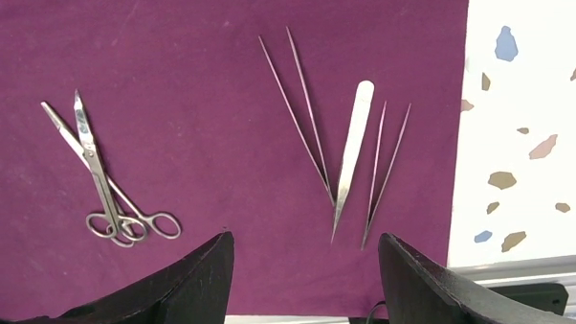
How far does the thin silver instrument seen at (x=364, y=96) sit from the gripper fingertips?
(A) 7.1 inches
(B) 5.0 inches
B

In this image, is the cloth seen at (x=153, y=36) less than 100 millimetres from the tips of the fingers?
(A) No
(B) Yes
A

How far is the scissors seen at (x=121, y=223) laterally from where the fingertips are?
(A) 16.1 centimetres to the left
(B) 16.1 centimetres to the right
A

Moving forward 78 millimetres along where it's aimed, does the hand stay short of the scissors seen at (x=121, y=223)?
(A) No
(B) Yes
B

